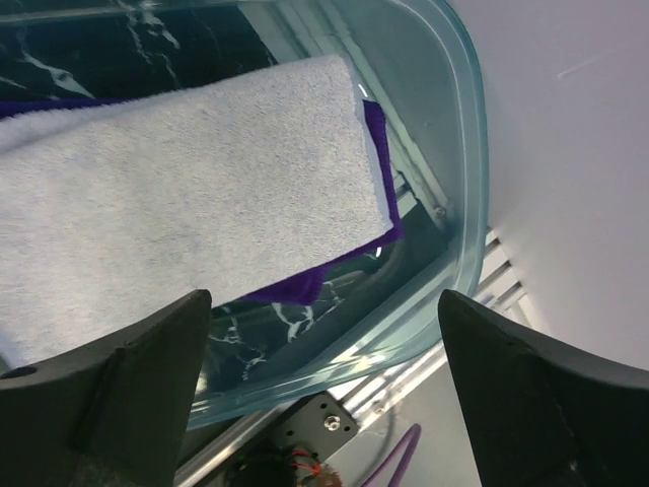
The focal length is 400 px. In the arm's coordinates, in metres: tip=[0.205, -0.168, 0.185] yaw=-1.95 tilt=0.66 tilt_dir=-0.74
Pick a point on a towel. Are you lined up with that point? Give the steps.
Towel: at (228, 187)
Going straight down, the gripper lands at: (279, 235)
Gap right in the image ≈ -0.029 m
Gap up in the image ≈ 0.033 m
Image right, in the arm's axes = (cos(yaw), sin(yaw)) = (cos(-1.95), sin(-1.95)) = (-0.370, -0.929)
Image up, in the arm's axes = (-sin(yaw), cos(yaw)) = (0.929, -0.370)
Move = gap right × image right + gap up × image up = -0.029 × (-0.370, -0.929) + 0.033 × (0.929, -0.370) = (0.041, 0.015) m
Target = tip + move = (0.205, -0.168) + (0.041, 0.015) = (0.246, -0.153) m
Length of the move = √(0.041² + 0.015²) = 0.044 m
Lined up (within 0.02 m)? 0.044 ≥ 0.02, so no
